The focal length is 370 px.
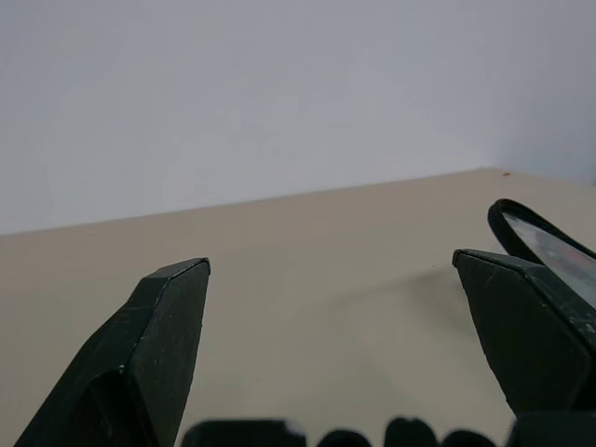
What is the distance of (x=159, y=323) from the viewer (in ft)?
0.225

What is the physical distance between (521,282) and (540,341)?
0.039 feet

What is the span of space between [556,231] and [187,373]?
10.40 inches

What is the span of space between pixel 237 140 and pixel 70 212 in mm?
242

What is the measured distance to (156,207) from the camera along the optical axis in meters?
0.514

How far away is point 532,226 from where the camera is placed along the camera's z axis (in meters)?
0.239

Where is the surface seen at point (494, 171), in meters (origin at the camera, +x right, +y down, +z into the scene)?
(0.429, -0.125, 0.799)

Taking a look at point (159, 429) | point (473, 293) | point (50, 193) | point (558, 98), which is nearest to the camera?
point (159, 429)

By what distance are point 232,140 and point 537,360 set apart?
508mm

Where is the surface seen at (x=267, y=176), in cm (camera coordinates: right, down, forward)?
(-4.9, -8.2, 57.5)

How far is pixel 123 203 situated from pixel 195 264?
45.2 cm

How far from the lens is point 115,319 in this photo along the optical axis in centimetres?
6.6

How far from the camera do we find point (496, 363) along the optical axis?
8.3 cm

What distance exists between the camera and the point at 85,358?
60 millimetres

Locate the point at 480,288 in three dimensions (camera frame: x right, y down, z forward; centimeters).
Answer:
(4.5, 1.5, 9.1)

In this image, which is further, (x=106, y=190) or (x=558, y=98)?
(x=558, y=98)

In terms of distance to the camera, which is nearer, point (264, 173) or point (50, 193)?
point (50, 193)

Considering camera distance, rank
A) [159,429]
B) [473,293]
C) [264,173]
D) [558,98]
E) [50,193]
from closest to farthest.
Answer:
[159,429] < [473,293] < [50,193] < [264,173] < [558,98]

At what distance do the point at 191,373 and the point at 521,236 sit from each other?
0.212m

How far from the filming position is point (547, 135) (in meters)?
0.871

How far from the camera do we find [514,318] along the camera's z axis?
76mm

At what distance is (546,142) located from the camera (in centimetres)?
87.8
